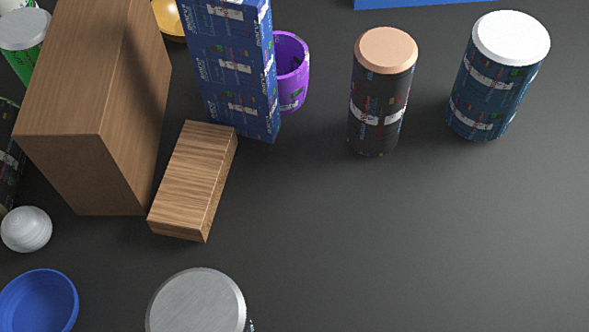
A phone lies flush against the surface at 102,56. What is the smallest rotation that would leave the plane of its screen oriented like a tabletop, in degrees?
0 degrees
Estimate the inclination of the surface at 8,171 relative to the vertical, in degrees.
12 degrees
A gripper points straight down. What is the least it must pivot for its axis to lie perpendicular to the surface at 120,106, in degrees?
90 degrees
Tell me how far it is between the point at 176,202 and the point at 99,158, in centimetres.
8.8 cm
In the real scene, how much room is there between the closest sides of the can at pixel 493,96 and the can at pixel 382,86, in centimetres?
5.5 cm
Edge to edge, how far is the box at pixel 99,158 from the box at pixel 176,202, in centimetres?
1.3 cm
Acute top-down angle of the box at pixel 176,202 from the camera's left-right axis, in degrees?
78 degrees
